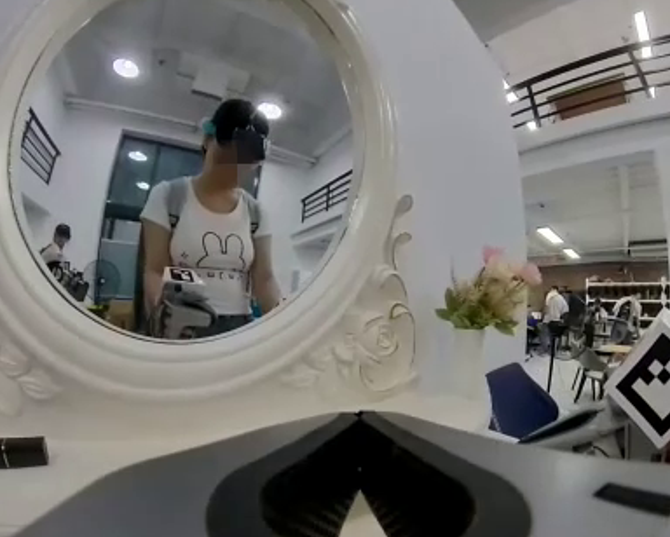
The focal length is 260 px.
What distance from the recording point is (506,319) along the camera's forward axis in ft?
1.19

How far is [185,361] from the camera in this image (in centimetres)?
22.9

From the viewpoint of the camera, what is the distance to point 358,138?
16.00 inches

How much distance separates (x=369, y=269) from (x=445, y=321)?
0.656 ft

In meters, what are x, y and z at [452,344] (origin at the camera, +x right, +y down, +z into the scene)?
(0.205, 0.133, 0.422)

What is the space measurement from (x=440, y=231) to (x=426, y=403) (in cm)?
31.3

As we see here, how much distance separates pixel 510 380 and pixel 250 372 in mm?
775

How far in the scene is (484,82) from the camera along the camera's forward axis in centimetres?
76.3

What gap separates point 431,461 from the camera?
0.06 m

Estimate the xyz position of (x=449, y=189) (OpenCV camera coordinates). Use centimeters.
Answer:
(24.0, -17.1, 51.6)

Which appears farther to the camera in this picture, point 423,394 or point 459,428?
point 423,394

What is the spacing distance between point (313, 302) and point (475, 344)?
0.943ft

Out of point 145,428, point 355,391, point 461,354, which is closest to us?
point 145,428

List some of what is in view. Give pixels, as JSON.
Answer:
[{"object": "black tube", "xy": [7, 450]}, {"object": "oval mirror", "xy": [201, 163]}]

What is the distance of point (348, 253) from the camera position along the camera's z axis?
344 mm

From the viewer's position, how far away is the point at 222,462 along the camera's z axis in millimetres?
63

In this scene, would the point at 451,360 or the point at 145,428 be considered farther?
the point at 451,360

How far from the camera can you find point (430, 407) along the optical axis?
1.122 feet
